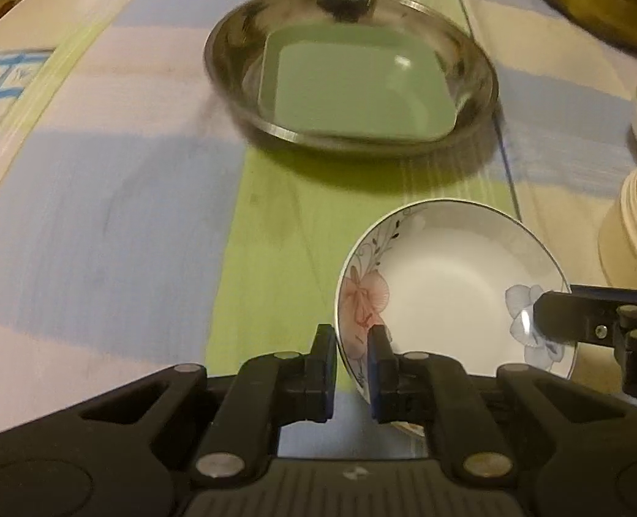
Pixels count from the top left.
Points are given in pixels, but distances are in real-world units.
The spot at (148,515) and the spot at (319,249) are 0.208 metres apart.
The distance from the spot at (430,212) to the spot at (549,98) is 0.247 metres.
The range from the camera to the spot at (412,186) is 0.282 metres.
